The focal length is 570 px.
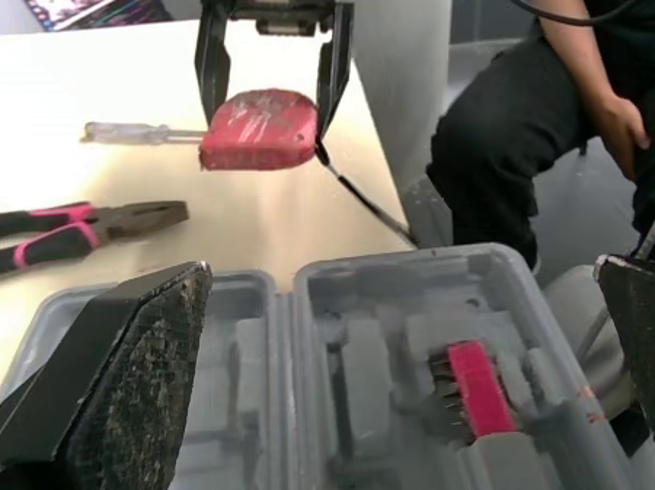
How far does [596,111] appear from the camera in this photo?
850 millimetres

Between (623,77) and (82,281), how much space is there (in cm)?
85.3

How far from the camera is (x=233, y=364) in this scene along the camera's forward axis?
25.6 cm

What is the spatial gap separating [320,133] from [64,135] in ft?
0.822

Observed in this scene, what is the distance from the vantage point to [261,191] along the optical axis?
37.2cm

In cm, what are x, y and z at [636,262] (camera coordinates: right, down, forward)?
(5.1, 0.3, 9.2)

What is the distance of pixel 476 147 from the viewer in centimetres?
83.4

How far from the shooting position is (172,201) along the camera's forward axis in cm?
35.8

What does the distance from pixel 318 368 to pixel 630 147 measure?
2.515 feet

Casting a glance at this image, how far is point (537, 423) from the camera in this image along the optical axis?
0.224 m

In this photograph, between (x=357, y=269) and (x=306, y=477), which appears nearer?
(x=306, y=477)

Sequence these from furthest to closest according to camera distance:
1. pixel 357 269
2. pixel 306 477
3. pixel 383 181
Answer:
pixel 383 181 → pixel 357 269 → pixel 306 477

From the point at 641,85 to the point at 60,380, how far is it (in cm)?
97.7

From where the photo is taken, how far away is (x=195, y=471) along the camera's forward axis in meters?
0.222

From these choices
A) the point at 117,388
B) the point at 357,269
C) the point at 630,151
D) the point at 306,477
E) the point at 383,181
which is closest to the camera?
the point at 117,388

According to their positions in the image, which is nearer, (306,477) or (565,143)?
(306,477)

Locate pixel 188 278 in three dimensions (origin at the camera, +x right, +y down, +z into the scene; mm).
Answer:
(-22, 5, 93)

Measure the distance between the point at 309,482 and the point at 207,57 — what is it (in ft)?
0.679

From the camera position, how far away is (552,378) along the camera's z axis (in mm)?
235

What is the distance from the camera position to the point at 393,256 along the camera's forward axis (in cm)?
28.6

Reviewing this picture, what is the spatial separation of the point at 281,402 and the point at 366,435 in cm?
3.6

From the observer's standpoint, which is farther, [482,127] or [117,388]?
[482,127]

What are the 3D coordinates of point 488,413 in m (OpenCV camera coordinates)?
(0.063, 0.066, 0.222)
